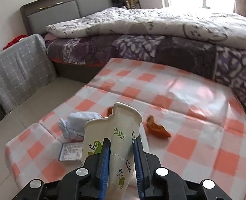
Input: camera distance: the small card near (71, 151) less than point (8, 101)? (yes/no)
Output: Yes
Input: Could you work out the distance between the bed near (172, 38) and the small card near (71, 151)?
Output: 63.6 centimetres or so.
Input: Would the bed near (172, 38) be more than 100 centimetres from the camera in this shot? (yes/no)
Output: No
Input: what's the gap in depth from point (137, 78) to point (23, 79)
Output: by 62.7 centimetres
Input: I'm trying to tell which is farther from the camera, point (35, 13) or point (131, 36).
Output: That would be point (35, 13).
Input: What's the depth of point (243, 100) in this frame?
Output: Around 45.3 centimetres.
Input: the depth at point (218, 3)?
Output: Roughly 174.0 centimetres.
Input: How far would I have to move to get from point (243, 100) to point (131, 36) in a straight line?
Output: 64.7 centimetres or so.
